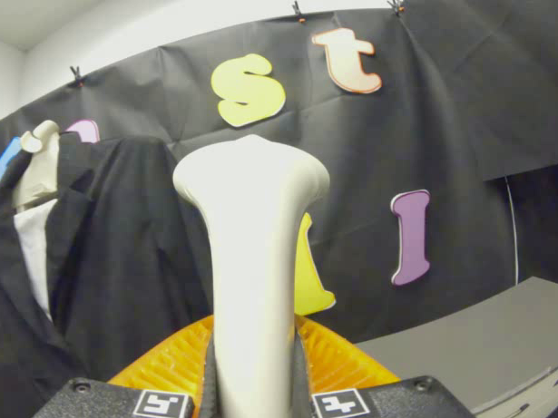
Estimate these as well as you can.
<question>From this vantage point, how far off is the dark suit jacket at (x=114, y=260) (centimeters)? No need to be exact. Spell it out.</question>
<answer>thirty-one centimetres</answer>
<question>Need depth of point (x=141, y=62) from the camera. In centimeters, please. No need to be exact. Spell it out.</question>
<answer>eighty-two centimetres</answer>
<question>Does point (x=403, y=199) sit beyond the 100 centimetres mark from the camera?</question>
<answer>no</answer>
<question>How far into the scene is point (x=333, y=275), counting from the camera (centimeters)? No need to be exact. Spell it out.</question>
<answer>seventy-six centimetres</answer>
